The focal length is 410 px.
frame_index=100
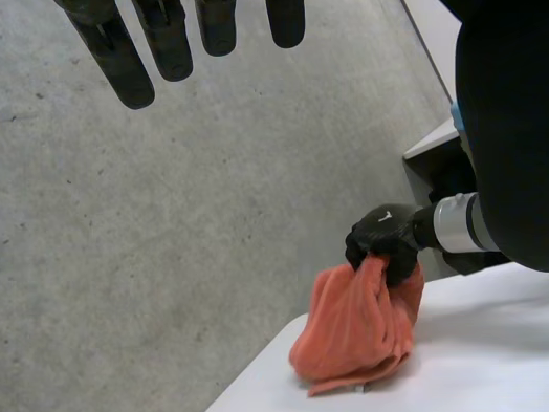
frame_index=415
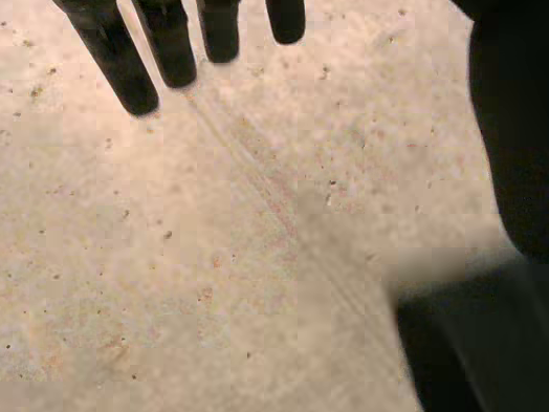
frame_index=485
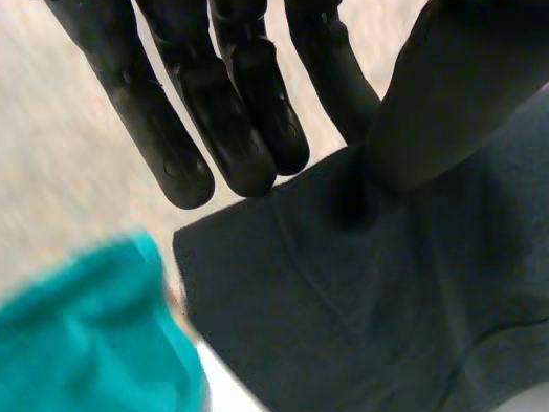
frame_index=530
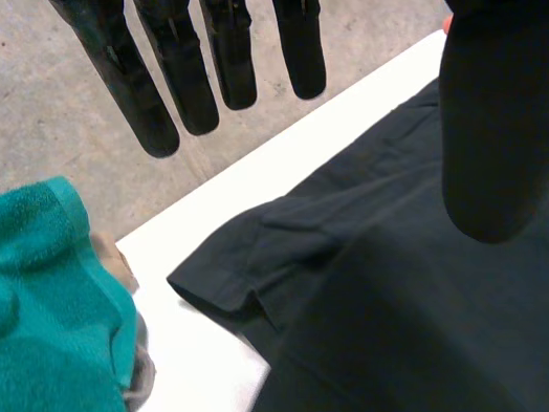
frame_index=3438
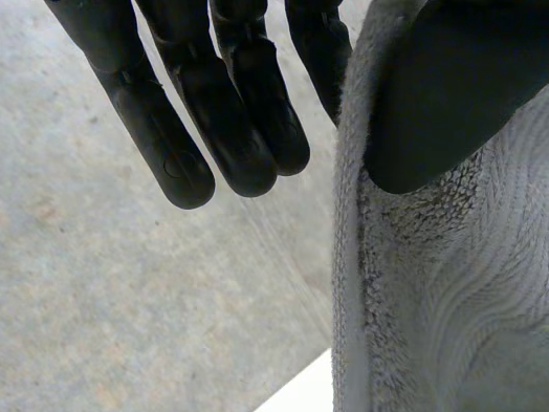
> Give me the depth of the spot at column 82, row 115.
59.1 cm
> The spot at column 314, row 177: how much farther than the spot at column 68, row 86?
10.7 cm
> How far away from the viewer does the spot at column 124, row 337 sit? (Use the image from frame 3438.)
58.3 cm
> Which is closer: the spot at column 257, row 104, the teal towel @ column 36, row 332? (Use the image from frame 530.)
the teal towel @ column 36, row 332
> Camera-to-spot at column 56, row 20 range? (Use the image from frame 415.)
61.9 cm
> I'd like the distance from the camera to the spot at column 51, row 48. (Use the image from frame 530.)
59.9 cm
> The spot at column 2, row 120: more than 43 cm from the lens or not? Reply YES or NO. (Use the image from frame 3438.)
YES
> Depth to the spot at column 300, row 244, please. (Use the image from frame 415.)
50.9 cm
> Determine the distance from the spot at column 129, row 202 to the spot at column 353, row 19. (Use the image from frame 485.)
51.8 cm
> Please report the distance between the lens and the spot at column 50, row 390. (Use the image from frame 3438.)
55.1 cm
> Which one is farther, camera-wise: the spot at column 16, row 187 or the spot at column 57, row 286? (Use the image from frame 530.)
the spot at column 16, row 187
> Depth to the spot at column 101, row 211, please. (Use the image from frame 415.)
51.6 cm
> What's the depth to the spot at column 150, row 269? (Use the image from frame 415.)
49.2 cm
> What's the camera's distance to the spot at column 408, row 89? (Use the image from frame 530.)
62.2 cm
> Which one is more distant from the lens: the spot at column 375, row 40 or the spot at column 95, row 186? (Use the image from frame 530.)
the spot at column 375, row 40
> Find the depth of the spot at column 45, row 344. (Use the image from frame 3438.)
55.4 cm
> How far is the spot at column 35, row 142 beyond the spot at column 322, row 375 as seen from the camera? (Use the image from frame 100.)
8.9 cm
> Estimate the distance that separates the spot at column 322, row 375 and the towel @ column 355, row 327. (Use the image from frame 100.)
9.9 cm
